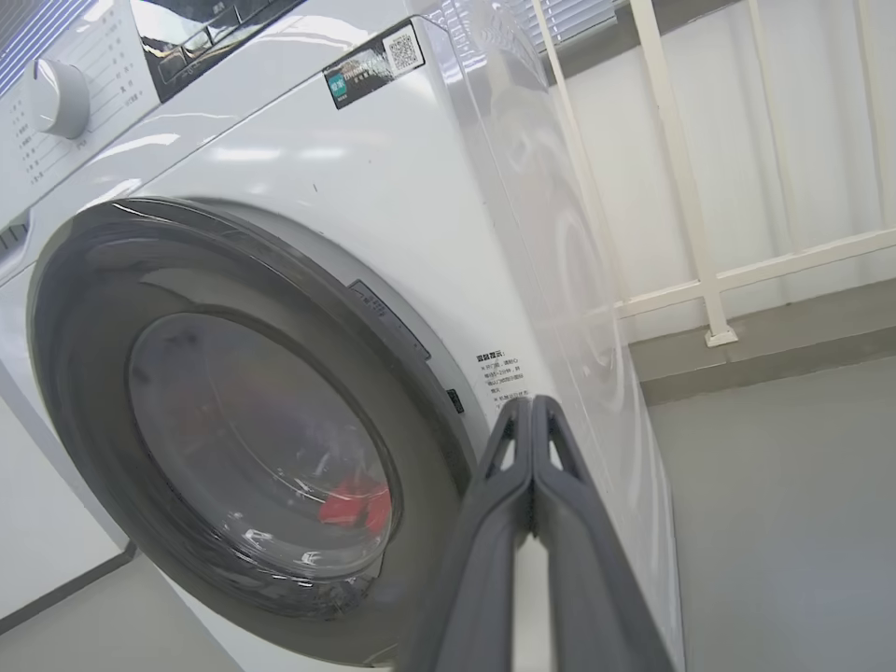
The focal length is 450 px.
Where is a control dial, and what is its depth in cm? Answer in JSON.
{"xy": [59, 97], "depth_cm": 30.9}
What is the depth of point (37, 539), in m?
1.310
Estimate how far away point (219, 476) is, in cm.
50.7
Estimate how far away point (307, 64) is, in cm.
27.5
